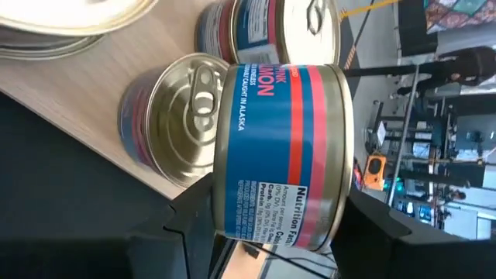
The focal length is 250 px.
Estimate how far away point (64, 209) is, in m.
0.177
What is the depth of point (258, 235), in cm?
9.1
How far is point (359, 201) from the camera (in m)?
0.079
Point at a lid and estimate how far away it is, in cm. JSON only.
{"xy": [67, 18], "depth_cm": 6.8}
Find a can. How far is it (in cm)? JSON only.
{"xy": [283, 162], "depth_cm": 8.0}
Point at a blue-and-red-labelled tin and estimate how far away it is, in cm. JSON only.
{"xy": [287, 29], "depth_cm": 14.8}
